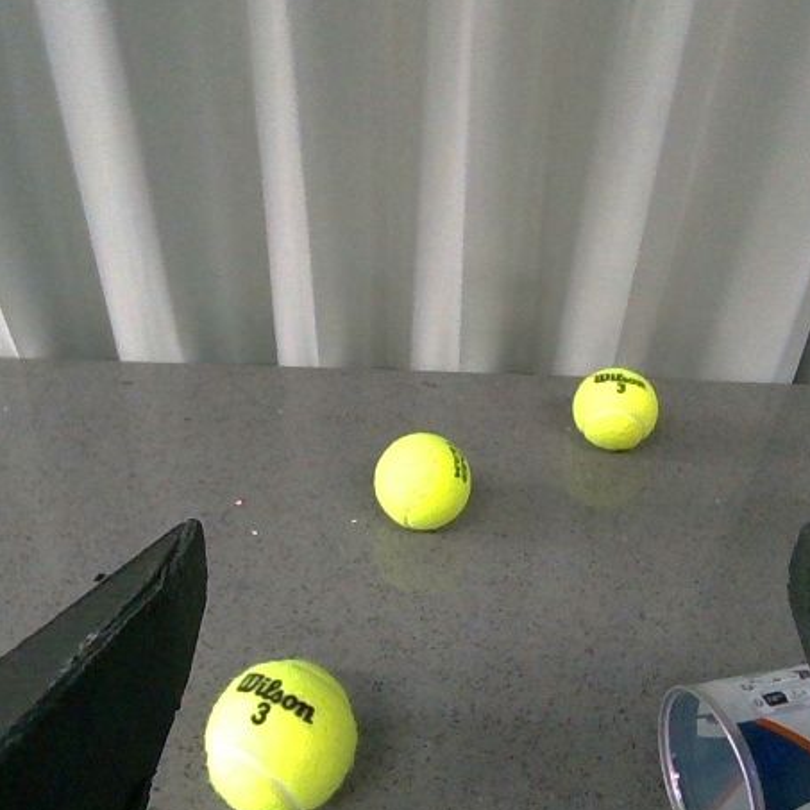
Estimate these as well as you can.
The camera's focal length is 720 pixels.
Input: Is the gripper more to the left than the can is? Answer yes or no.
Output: Yes.
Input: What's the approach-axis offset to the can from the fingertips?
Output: 9.5cm.
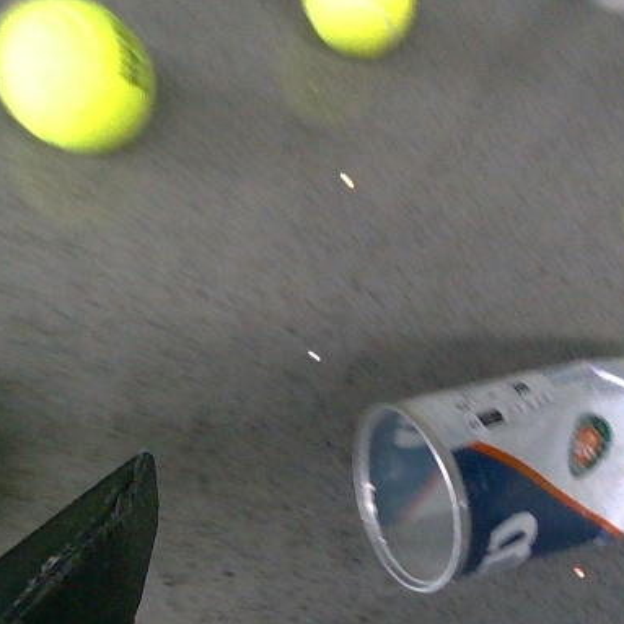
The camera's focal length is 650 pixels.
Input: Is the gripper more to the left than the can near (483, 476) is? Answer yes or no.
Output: Yes.
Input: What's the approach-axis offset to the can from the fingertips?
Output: 10.4cm.
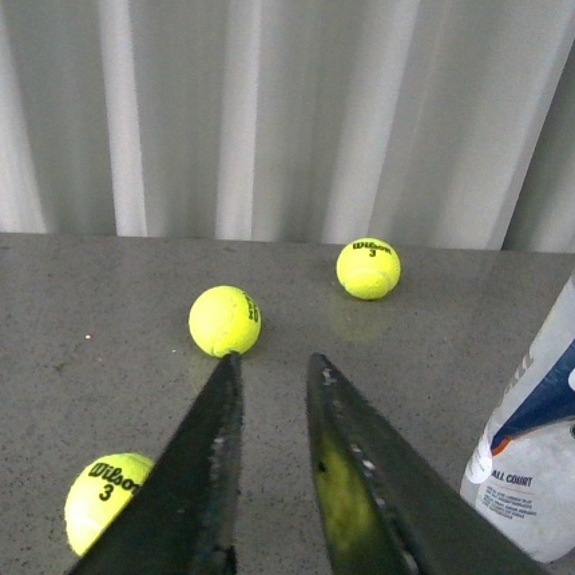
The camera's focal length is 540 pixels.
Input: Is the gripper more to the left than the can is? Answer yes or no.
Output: Yes.
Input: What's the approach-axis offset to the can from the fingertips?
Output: 13.0cm.
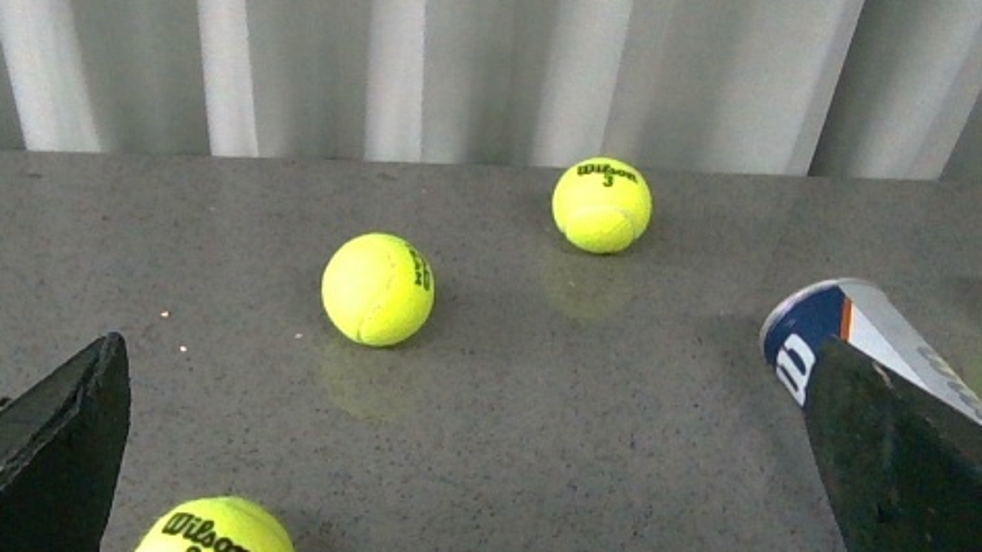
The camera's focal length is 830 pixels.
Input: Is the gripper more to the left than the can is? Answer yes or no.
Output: Yes.
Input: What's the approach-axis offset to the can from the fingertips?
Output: 25.5cm.
